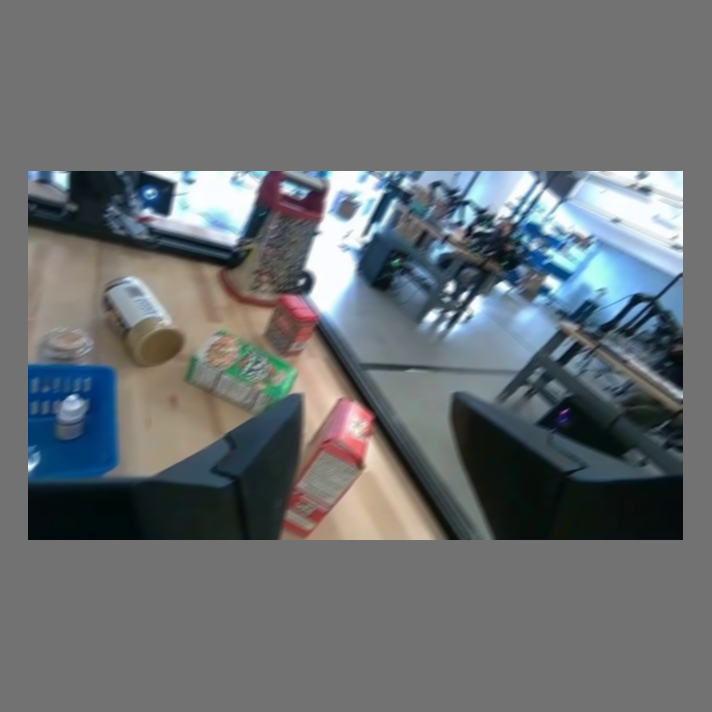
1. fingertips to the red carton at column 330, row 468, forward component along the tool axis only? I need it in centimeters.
The red carton at column 330, row 468: 13.7 cm.
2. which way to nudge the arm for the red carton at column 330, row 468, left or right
Going by the photo, left.
